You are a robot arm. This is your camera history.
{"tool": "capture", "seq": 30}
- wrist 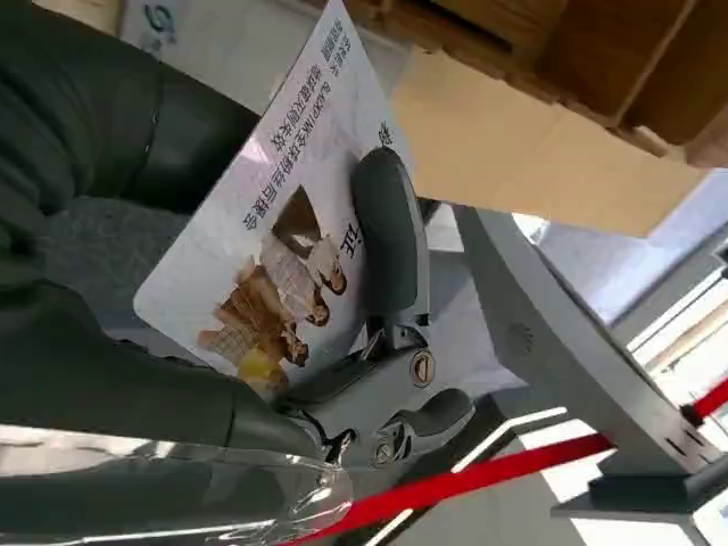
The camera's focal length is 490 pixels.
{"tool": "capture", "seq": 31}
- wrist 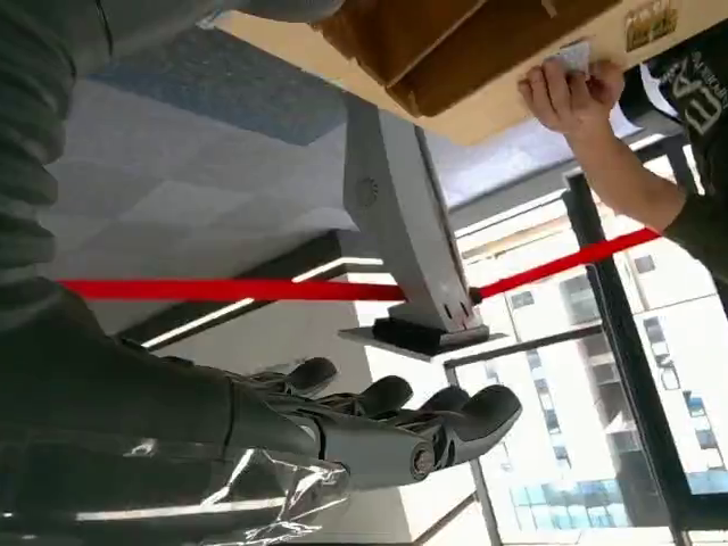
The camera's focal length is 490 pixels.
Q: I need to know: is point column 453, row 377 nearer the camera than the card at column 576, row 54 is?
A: no
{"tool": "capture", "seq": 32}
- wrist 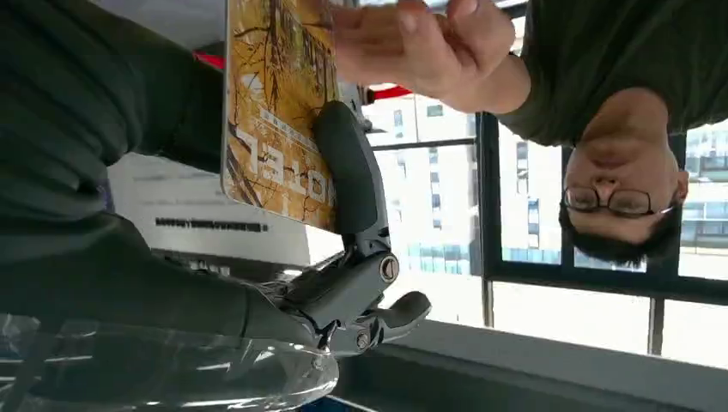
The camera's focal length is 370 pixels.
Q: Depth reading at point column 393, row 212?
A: about 3.821 metres
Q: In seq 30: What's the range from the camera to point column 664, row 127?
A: about 0.203 metres
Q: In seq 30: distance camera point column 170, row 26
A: about 0.189 metres
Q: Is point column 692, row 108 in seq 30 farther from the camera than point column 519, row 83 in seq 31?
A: no
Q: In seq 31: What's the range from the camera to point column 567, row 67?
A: about 0.561 metres
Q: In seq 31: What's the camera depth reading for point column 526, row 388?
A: about 3.527 metres
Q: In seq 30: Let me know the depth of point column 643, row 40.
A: about 0.180 metres
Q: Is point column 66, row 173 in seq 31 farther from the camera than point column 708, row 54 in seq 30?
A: yes
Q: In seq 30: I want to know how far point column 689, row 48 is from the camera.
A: about 0.193 metres
